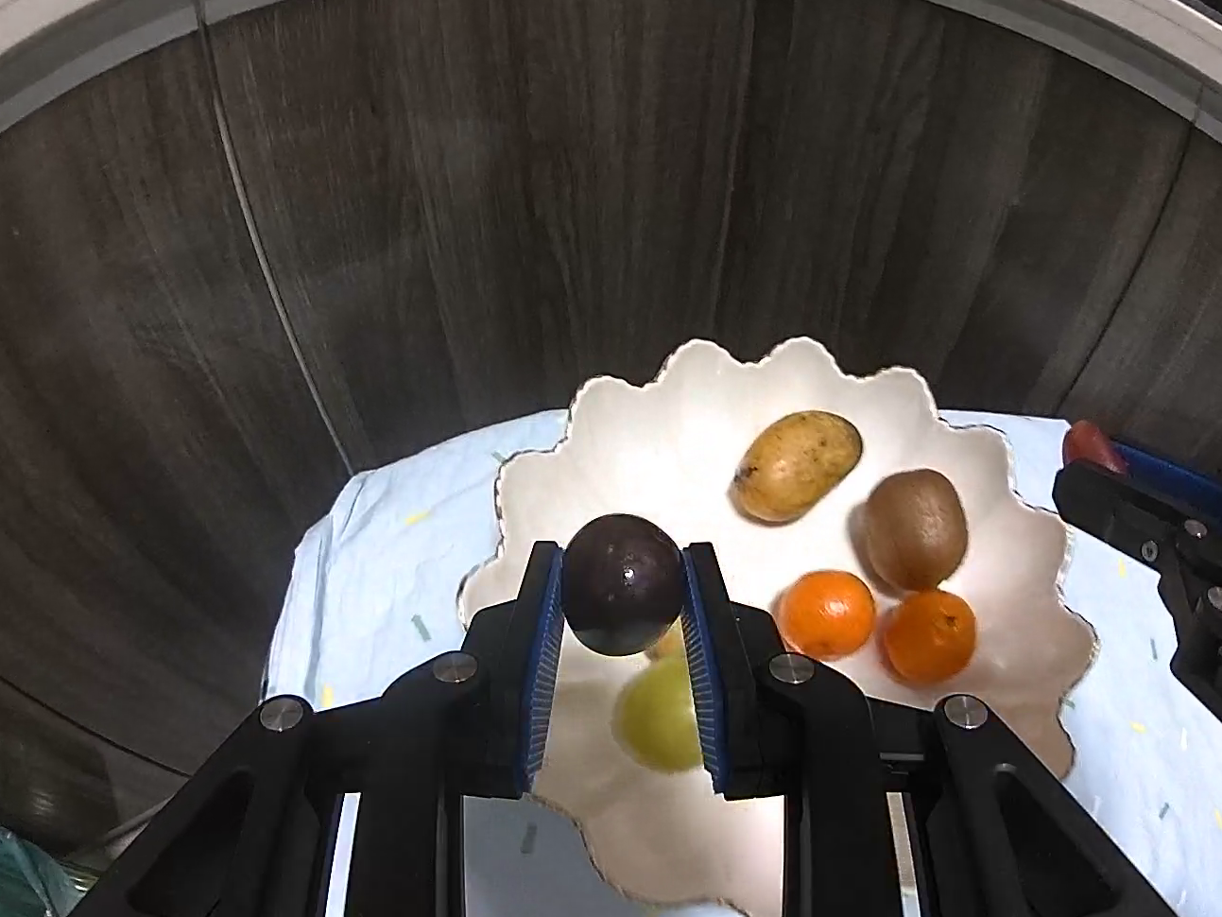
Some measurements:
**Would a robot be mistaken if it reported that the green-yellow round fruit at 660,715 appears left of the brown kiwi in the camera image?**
no

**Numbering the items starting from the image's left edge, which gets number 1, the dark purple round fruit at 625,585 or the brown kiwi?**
the dark purple round fruit

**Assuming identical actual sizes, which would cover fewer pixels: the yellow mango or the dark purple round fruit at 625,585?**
the yellow mango

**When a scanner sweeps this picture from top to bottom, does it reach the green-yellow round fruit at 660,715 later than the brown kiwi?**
yes

